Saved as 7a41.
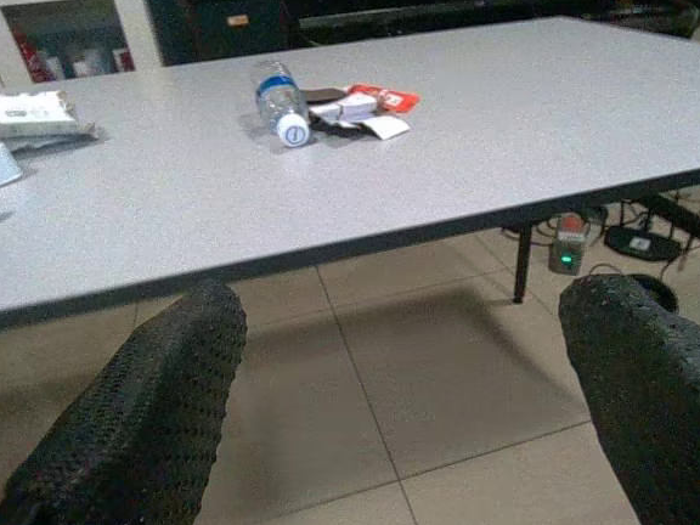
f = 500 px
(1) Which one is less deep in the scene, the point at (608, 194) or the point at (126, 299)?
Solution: the point at (126, 299)
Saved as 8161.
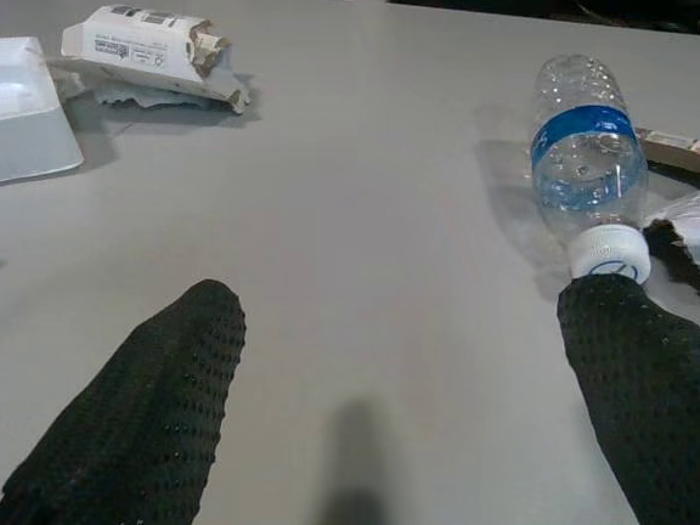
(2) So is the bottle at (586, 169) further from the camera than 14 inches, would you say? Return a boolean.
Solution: false
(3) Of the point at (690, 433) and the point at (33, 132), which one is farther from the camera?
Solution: the point at (33, 132)
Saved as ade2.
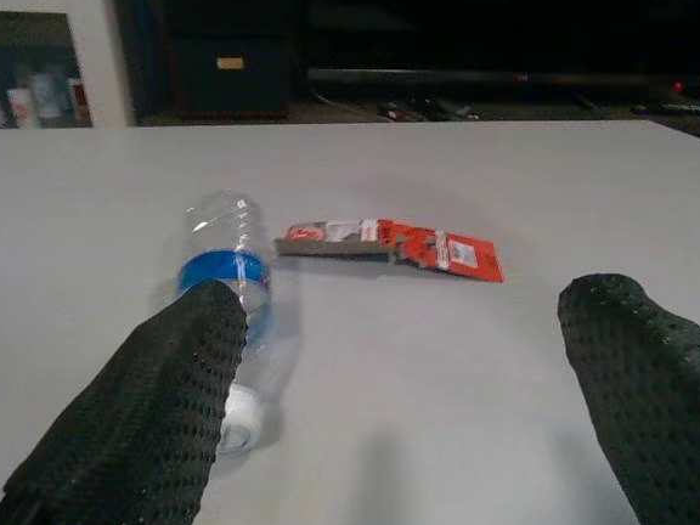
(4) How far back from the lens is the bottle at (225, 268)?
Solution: 9.2 inches
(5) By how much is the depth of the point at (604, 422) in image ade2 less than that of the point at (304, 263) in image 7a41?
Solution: 10.8 inches
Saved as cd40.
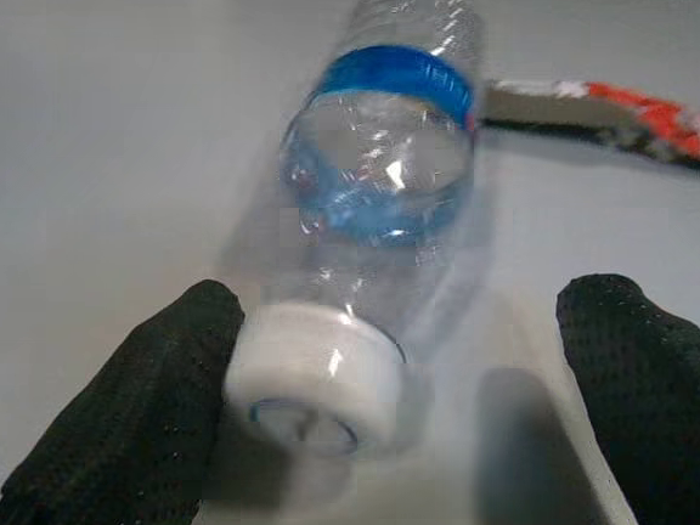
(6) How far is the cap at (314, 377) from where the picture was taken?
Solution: 2.6 inches
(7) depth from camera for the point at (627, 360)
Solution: 2.8 inches
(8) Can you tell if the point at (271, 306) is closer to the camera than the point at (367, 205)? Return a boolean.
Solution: true
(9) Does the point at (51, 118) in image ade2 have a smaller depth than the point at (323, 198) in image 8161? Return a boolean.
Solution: false
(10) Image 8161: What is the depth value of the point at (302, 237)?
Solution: 8.8 inches
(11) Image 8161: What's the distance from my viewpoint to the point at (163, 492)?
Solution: 2.5 inches
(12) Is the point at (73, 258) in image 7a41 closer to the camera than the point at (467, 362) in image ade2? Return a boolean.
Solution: false
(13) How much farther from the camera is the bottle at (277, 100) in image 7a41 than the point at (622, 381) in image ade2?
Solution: 17.9 inches
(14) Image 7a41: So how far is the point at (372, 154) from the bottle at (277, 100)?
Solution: 5.1 inches
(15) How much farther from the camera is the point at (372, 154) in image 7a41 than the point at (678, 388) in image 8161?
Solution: 16.6 inches
